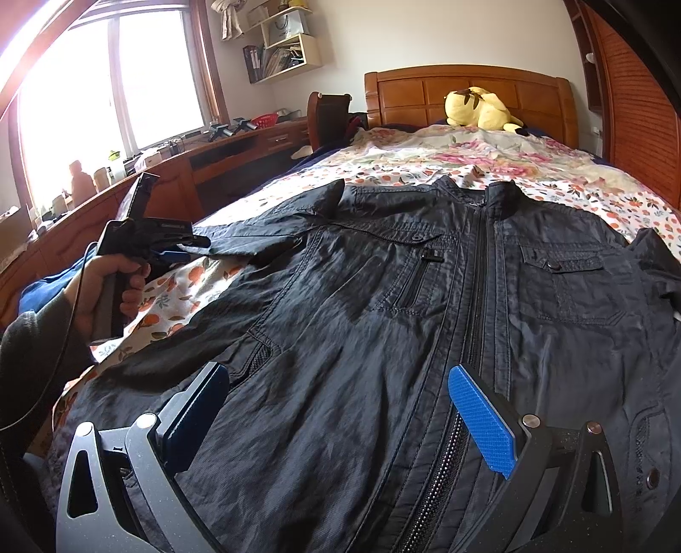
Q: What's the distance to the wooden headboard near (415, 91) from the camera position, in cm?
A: 126.3 cm
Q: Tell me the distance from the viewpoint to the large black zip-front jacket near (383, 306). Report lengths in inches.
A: 8.7 in
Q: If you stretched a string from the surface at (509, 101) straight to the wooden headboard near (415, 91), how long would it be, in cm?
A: 60.9 cm
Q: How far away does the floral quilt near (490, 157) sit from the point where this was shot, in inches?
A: 28.6 in
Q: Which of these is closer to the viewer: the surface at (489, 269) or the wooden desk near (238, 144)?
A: the surface at (489, 269)
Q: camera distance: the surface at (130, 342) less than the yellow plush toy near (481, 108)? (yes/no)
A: yes
